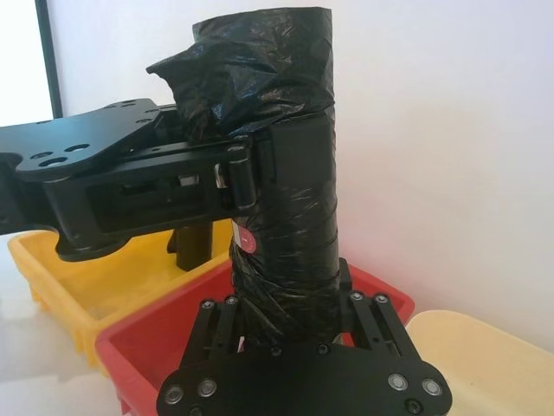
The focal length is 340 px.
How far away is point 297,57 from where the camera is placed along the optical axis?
0.302 feet

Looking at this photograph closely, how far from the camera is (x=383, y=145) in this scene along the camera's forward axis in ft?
1.180

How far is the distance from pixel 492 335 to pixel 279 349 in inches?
11.20

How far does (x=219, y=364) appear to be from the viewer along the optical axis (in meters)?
0.109

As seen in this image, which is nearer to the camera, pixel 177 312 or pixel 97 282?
pixel 177 312

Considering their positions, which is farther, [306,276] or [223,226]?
[223,226]

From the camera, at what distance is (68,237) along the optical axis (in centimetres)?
8.2

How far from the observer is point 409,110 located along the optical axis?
33.0 cm

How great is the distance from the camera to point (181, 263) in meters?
0.434

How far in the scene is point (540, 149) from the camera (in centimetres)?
27.2

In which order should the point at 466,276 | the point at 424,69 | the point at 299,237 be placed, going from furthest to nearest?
the point at 466,276 > the point at 424,69 > the point at 299,237

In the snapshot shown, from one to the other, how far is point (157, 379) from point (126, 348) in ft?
0.171

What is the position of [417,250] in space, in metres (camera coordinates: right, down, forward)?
(0.152, 0.047, 0.371)

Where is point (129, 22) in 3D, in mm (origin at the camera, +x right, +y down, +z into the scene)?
(-248, -308, 559)

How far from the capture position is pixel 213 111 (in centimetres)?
10.0

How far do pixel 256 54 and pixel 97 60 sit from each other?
701mm

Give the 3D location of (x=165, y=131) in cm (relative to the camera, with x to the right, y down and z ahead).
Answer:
(-4.1, -2.8, 12.3)

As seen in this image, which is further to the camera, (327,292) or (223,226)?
(223,226)

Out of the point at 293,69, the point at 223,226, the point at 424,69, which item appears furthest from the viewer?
the point at 223,226

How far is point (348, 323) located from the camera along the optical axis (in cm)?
14.1

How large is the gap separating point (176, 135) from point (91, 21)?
0.668 meters

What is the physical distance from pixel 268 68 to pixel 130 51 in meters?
0.598

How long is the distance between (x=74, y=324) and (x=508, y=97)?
40.4cm
